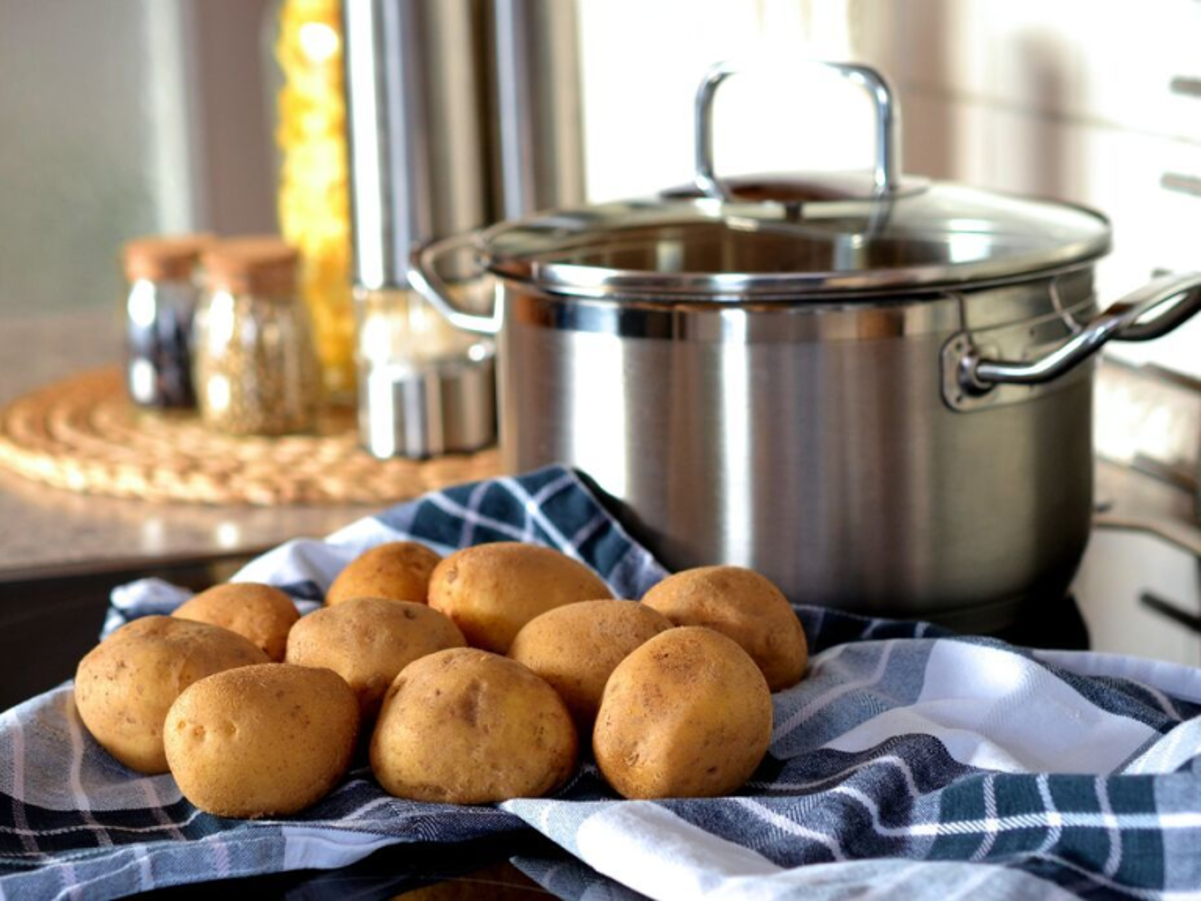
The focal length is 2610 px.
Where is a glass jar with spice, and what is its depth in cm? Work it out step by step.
Pixel: (255, 341)
Edge pixels: (244, 238), (265, 434)
Span in the image = √((265 − 244)² + (434 − 238)²) = 197 px
Physical span ≈ 10.6 cm
Depth = focal length × physical span / span in the image = 2610 × 10.6 / 197 = 140.4 cm
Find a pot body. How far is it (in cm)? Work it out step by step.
Pixel: (821, 440)
Edge pixels: (502, 384), (1089, 487)
Span in the image = √((1089 − 502)² + (487 − 384)²) = 596 px
Physical span ≈ 22.4 cm
Depth = focal length × physical span / span in the image = 2610 × 22.4 / 596 = 98.1 cm
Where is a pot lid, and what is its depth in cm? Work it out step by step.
Pixel: (796, 227)
Edge pixels: (482, 241), (1101, 218)
Span in the image = √((1101 − 482)² + (241 − 218)²) = 619 px
Physical span ≈ 24.4 cm
Depth = focal length × physical span / span in the image = 2610 × 24.4 / 619 = 102.9 cm
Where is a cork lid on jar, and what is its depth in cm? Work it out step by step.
Pixel: (252, 266)
Edge pixels: (202, 262), (296, 268)
Span in the image = √((296 − 202)² + (268 − 262)²) = 94 px
Physical span ≈ 5.0 cm
Depth = focal length × physical span / span in the image = 2610 × 5.0 / 94 = 138.8 cm
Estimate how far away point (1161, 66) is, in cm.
123.4
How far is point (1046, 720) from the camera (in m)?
0.88
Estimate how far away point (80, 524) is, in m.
1.29
